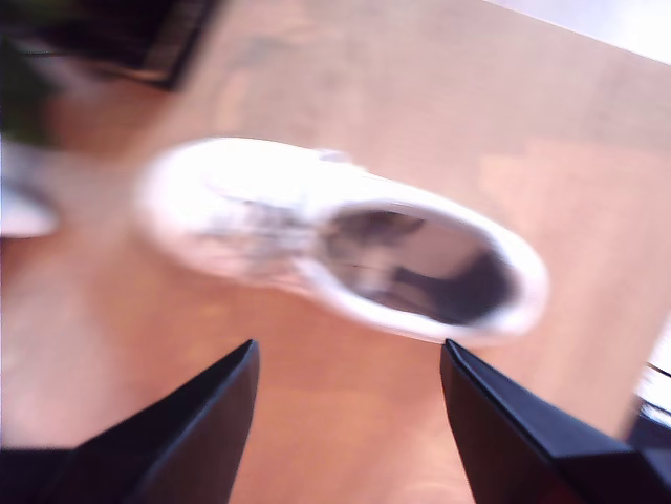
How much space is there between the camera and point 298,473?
1.124ft

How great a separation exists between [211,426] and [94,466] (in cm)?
3.6

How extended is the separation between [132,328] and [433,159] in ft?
0.865

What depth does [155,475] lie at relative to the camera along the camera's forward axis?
2.95 inches

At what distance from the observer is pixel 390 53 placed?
0.353m

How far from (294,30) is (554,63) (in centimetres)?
19.1

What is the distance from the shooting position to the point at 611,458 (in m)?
0.063

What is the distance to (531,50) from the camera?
33.4 centimetres

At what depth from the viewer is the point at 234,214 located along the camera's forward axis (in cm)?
30.3

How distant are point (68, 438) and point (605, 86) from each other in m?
0.473

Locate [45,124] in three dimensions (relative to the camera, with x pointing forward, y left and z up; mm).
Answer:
(404, 249, 108)

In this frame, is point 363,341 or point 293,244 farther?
point 363,341

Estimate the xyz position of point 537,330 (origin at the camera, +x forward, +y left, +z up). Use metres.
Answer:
(0.320, -0.131, -0.052)

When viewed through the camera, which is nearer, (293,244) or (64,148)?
(293,244)

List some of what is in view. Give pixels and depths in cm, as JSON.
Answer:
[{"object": "table", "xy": [283, 347], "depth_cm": 35.1}]

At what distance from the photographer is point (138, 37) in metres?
0.350

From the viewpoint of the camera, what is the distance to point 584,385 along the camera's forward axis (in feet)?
1.023

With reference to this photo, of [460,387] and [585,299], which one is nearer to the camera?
[460,387]
